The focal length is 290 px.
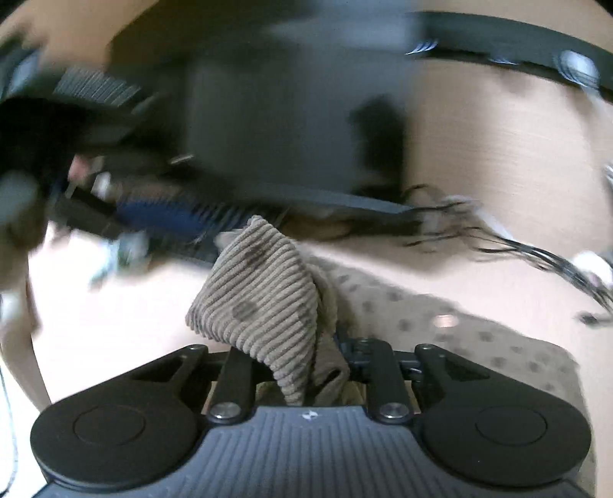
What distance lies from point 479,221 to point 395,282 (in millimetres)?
201

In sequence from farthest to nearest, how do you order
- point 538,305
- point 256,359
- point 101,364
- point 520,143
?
point 520,143 > point 538,305 > point 101,364 > point 256,359

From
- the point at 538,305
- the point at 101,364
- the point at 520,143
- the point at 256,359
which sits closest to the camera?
the point at 256,359

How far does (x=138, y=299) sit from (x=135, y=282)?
4.6 centimetres

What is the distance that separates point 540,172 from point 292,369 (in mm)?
474

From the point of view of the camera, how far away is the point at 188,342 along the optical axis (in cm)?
26.3

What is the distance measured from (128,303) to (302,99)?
0.331m

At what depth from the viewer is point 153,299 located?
1.064ft

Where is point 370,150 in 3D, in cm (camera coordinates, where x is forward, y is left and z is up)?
(27.5, -6.3, 11.5)

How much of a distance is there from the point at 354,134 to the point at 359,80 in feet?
0.196

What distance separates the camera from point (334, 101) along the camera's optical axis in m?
0.270

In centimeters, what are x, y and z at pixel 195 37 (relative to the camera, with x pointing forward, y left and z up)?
(31.2, 17.5, 34.4)

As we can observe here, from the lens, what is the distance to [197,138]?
15.09 inches

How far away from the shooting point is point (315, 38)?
24.6 cm

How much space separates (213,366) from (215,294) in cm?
2.4

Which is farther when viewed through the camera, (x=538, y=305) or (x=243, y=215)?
(x=243, y=215)

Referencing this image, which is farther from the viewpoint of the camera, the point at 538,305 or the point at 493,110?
the point at 493,110

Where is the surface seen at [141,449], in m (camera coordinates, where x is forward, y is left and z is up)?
(0.038, 0.032, -0.035)

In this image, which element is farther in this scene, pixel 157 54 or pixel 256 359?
pixel 157 54

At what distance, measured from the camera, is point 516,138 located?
326 mm

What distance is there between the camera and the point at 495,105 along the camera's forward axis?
1.054 feet

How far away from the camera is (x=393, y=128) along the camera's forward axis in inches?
9.95

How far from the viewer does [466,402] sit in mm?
53
